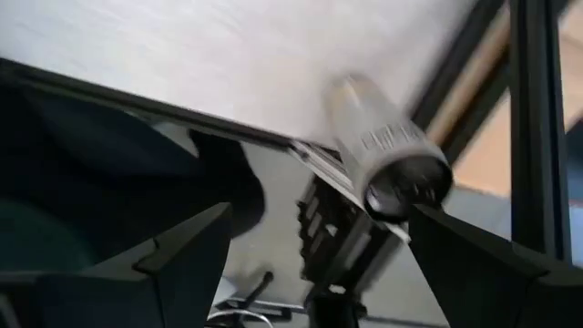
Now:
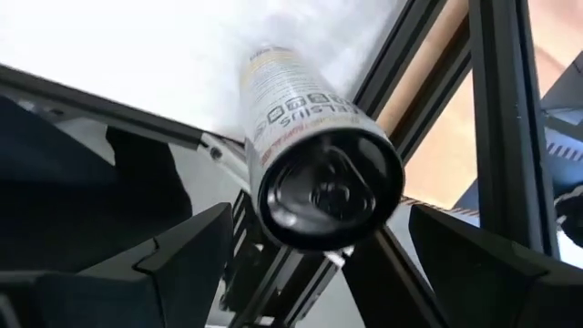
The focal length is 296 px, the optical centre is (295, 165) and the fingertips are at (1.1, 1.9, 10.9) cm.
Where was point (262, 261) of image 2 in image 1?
[336, 241]
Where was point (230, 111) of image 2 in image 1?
[316, 125]
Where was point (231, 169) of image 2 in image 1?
[317, 167]
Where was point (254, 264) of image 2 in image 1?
[330, 241]
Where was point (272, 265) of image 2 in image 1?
[345, 244]
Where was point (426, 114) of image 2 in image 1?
[470, 129]
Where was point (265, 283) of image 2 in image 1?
[339, 258]
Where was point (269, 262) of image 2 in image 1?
[341, 242]
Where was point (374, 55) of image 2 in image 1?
[429, 76]
